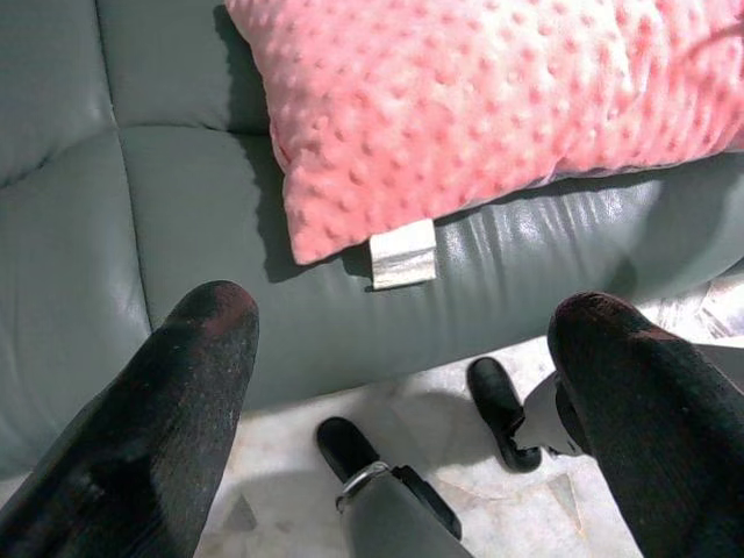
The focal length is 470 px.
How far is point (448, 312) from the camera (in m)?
0.356
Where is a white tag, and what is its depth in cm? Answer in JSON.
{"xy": [402, 252], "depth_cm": 31.2}
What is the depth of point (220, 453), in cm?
8.2
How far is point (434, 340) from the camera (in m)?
0.368
